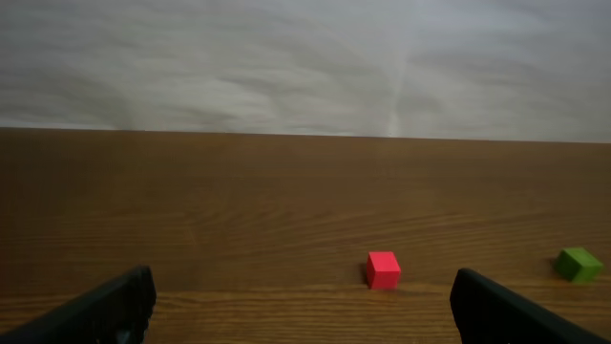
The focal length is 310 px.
Prompt: Can you tell how far the pale wall at x=286, y=57 is from the camera?
Response: 57.8cm

Prompt: Can you tell how far the pink cube at x=384, y=269 is from the camera?
Response: 30.5cm

Prompt: Can you tell how far the spot at x=424, y=102 is from the camera?
Response: 64.3cm

Prompt: Can you tell how far the spot at x=446, y=266 is from the camera?
Response: 35.0cm

Prompt: Can you tell how far the spot at x=196, y=193 is from the camera?
Response: 44.6cm

Prompt: Can you tell how far the spot at x=200, y=253 is from the camera?
Response: 34.7cm

